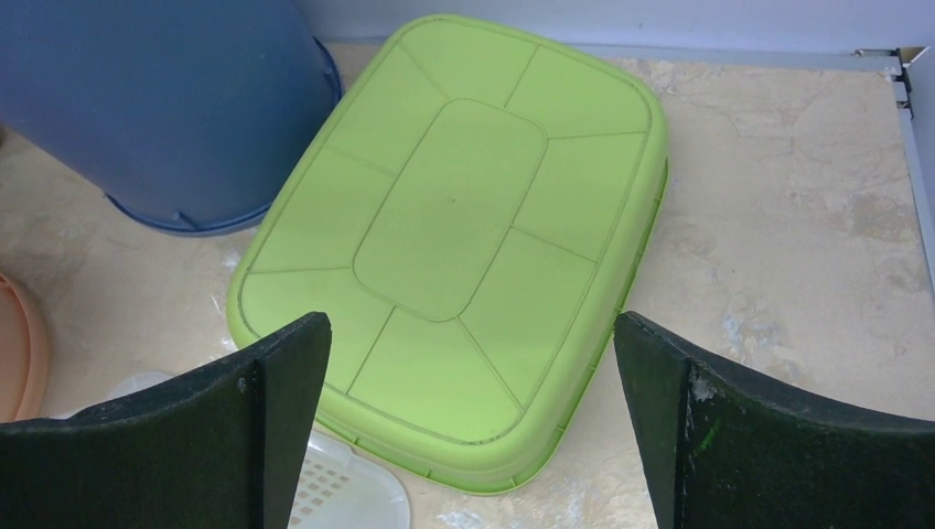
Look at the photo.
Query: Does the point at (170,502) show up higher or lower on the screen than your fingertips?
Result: Lower.
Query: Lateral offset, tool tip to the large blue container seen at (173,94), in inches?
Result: Left: 7.1 inches.
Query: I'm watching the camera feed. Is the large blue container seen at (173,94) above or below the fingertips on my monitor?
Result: Above.
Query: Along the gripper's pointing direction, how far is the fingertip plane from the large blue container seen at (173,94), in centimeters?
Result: Approximately 18.0 centimeters.
